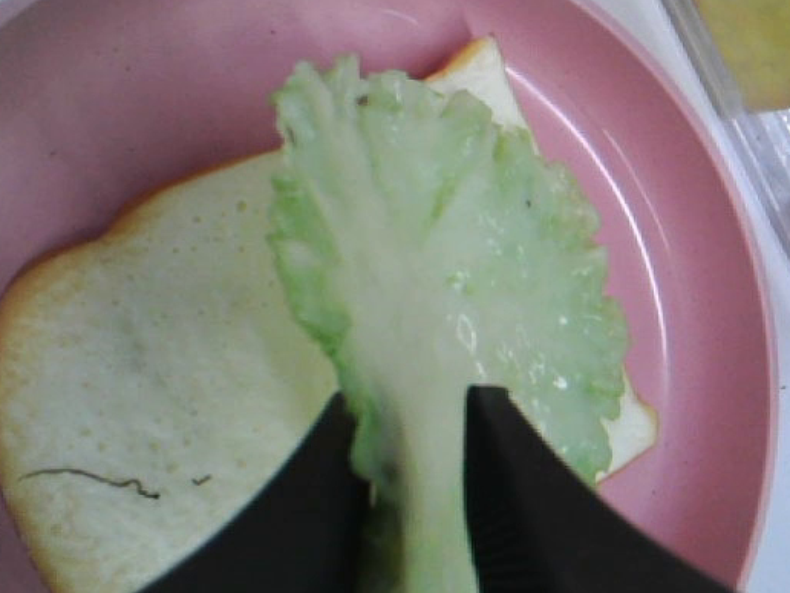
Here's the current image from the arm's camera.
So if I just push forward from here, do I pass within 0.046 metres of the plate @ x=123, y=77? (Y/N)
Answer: N.
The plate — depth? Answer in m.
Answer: The depth of the plate is 0.162 metres.
